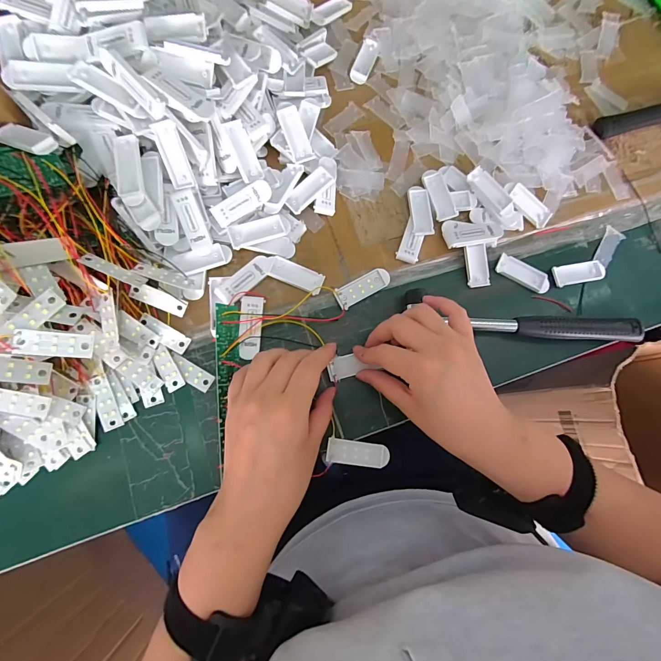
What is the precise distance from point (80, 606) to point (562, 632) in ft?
2.40

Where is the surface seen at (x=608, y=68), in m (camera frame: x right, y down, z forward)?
(0.333, -0.314, 0.417)

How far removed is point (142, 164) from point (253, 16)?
200 millimetres

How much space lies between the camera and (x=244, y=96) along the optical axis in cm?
31.4

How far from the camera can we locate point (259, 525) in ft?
0.75

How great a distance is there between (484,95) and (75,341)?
1.475ft

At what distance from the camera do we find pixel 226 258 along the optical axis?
324 millimetres

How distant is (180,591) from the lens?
0.762 ft

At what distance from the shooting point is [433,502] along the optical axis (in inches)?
14.43

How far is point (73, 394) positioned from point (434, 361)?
0.29 metres

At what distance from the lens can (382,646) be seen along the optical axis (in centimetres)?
18.0

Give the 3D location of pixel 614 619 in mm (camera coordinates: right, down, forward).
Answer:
(140, 143, 172)

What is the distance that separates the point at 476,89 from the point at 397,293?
24.4cm

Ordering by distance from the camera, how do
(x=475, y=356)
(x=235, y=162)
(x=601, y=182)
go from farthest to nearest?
(x=601, y=182)
(x=235, y=162)
(x=475, y=356)

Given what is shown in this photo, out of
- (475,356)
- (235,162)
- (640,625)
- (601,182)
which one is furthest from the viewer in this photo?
(601,182)

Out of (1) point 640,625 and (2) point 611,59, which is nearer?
(1) point 640,625

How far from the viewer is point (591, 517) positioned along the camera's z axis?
0.29m

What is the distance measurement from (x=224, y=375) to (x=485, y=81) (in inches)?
16.15

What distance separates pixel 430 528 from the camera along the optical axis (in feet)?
1.10

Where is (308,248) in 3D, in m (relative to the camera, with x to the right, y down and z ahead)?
(-0.021, -0.082, 0.346)

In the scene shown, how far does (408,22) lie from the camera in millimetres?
393

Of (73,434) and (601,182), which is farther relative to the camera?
(601,182)
